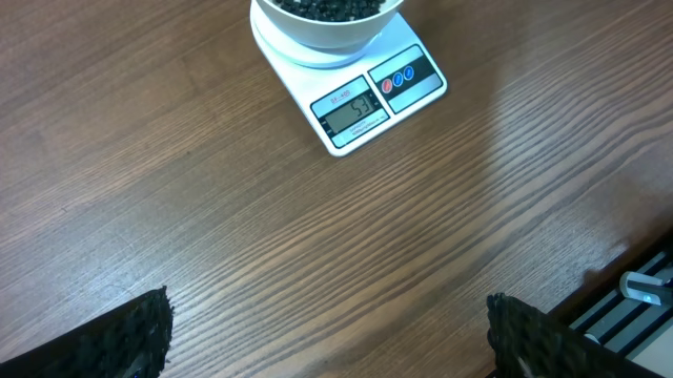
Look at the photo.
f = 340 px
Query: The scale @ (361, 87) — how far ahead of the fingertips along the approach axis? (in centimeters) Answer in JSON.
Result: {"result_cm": 29.4}
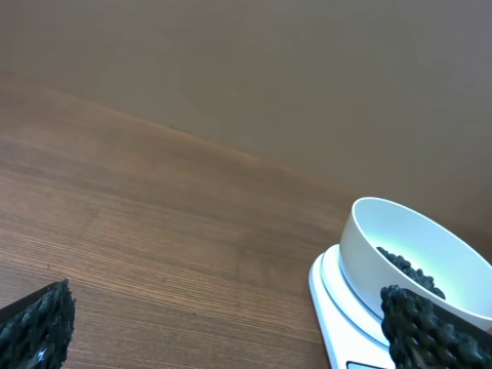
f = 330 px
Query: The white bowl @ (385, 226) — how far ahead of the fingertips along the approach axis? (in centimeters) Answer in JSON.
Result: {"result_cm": 27.0}
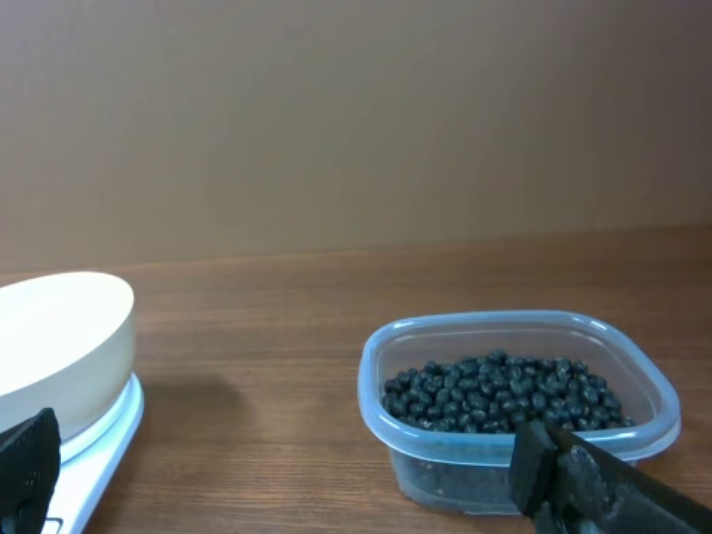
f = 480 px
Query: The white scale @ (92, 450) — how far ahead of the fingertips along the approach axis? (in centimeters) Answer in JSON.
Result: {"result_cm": 17.1}
